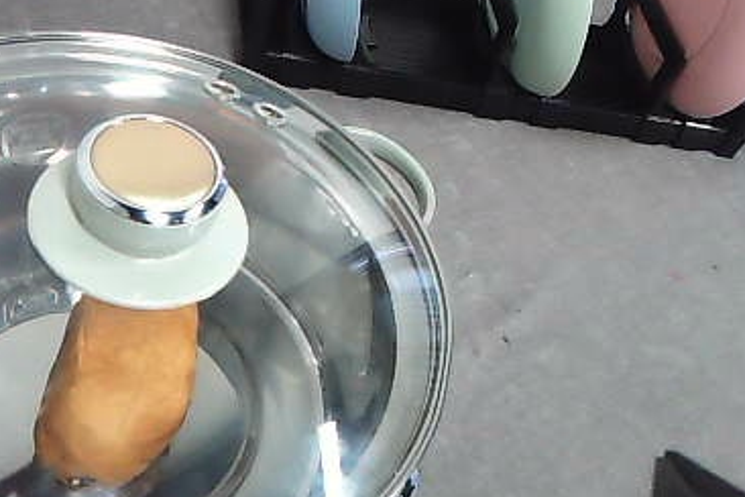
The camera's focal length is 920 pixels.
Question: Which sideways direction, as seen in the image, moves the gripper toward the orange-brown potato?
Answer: left

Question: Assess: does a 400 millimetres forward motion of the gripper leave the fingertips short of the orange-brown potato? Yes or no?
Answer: no

